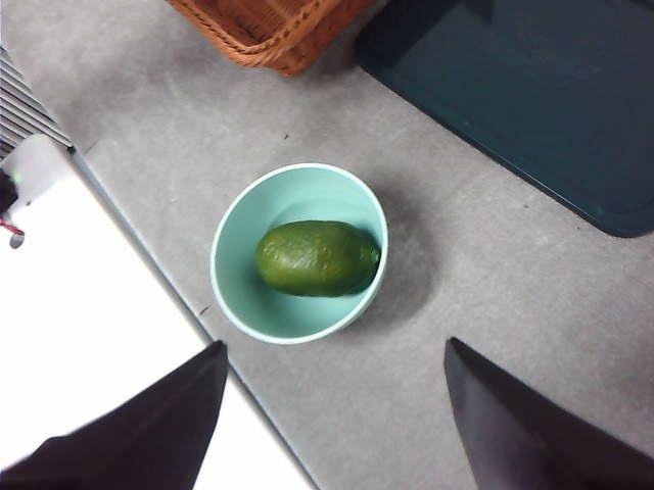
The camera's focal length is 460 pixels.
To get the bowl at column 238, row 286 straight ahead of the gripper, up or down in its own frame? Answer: Down.
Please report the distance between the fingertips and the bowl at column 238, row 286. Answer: 190 mm.
